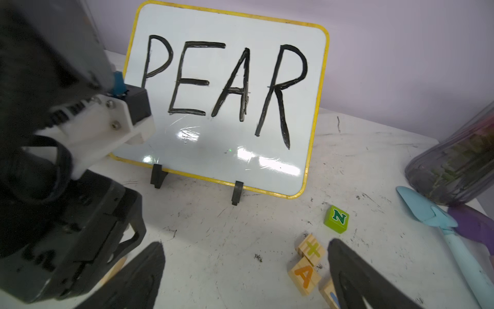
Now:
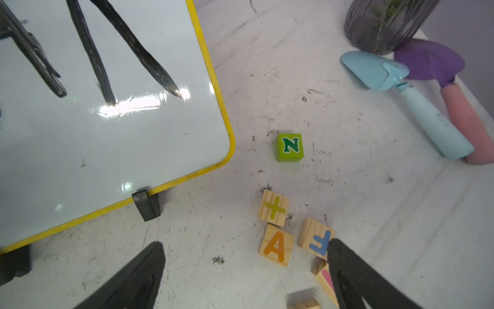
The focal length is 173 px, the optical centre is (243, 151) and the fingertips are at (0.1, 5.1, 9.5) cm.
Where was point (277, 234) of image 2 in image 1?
[308, 267]
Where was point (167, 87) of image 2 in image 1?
[285, 141]
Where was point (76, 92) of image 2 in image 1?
[247, 122]
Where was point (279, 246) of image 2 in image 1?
[307, 276]
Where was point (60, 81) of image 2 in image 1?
[244, 115]
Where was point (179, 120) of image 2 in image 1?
[281, 159]
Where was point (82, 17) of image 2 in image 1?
[269, 99]
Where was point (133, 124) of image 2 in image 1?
[259, 148]
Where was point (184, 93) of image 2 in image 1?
[291, 148]
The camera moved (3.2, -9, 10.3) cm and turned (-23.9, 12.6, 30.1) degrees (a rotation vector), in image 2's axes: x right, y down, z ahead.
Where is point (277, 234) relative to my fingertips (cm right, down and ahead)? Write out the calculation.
Same point in image 1: (308, 267)
Lens distortion: small
Without the rotation = (308, 267) rotated by (23.9, -12.6, -30.1) degrees = (286, 151)
Disparity in y = 151 − 234 = -83 px
Pixels from centre = 151 − 151 = 0 px
Depth = (focal length × move down − pixels from centre × move ahead) ÷ disparity = (173 × (-9) − 0 × 10.3) ÷ (-83) = (-1557 − 0) ÷ (-83) = -1557 ÷ (-83) = 18.8 cm
Right of the camera ≈ 3.6 cm
Down from the camera ≈ 8.5 cm
Offset = (right, down, depth) − fingertips = (3.6, 8.5, 18.8) − (0.1, 5.1, 9.5) = (3.5, 3.4, 9.3) cm
Would closing now pinch that exact spot? no
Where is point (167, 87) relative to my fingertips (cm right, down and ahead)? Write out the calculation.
Same point in image 1: (285, 141)
Lens distortion: small
Without the rotation = (285, 141) rotated by (23.9, -12.6, -30.1) degrees = (218, 54)
Disparity in x = 218 − 167 = 51 px
Pixels from centre = 218 − 243 = -25 px
Depth = (focal length × move right − pixels from centre × move ahead) ÷ disparity = (173 × 3.2 − (-25) × 10.3) ÷ 51 = (553.6 − (-257.5)) ÷ 51 = 811.1 ÷ 51 = 15.9 cm
Right of the camera ≈ -7.0 cm
Down from the camera ≈ -5.4 cm
Offset = (right, down, depth) − fingertips = (-7.0, -5.4, 15.9) − (0.1, 5.1, 9.5) = (-7.1, -10.5, 6.4) cm
Would closing now pinch that exact spot? no
